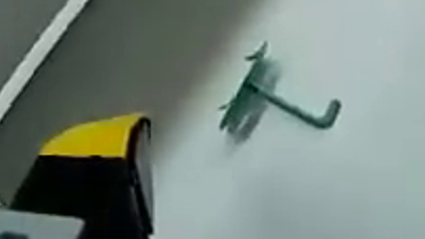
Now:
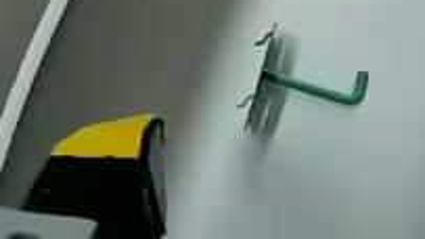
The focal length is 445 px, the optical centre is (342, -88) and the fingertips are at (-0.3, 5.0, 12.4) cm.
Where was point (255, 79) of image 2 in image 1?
[238, 85]
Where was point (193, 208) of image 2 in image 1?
[175, 200]
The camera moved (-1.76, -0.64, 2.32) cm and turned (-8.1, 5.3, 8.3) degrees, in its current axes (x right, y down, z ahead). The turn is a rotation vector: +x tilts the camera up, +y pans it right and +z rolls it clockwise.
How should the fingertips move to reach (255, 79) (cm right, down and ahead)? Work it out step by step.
Match in image 1: (238, 85)
Lens distortion: too large to triangulate
Estimated depth ≈ 17.1 cm
Right of the camera ≈ -3.6 cm
Down from the camera ≈ 6.8 cm
From the fingertips = (right, down, depth) - fingertips = (-3.6, 6.8, 17.1) - (-0.3, 5.0, 12.4) = (-3.3, 1.8, 4.7) cm
Between the fingers? no
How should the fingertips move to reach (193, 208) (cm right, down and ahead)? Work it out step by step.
Match in image 1: (175, 200)
Lens distortion: too large to triangulate
Estimated depth ≈ 14.3 cm
Right of the camera ≈ -6.0 cm
Down from the camera ≈ 12.0 cm
From the fingertips = (right, down, depth) - fingertips = (-6.0, 12.0, 14.3) - (-0.3, 5.0, 12.4) = (-5.7, 7.0, 1.9) cm
Between the fingers? no
